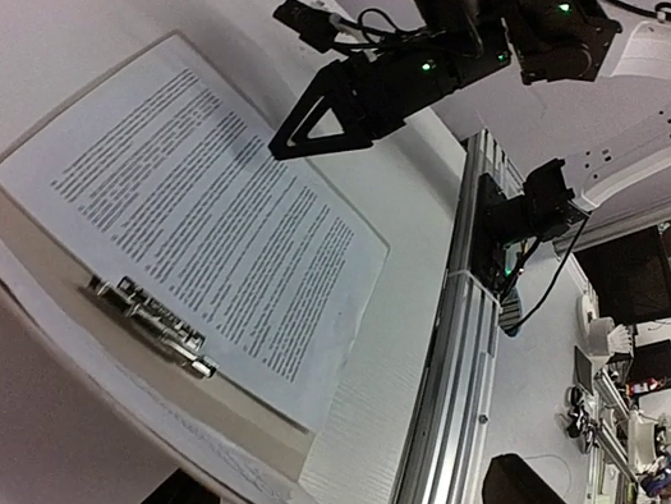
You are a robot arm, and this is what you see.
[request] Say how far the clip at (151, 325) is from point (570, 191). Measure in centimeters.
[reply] The distance is about 48.0 centimeters.
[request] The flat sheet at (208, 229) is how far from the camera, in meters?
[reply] 0.323 meters or so.
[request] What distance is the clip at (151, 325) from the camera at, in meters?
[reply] That's 0.269 meters.
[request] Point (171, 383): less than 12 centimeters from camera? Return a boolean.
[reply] False
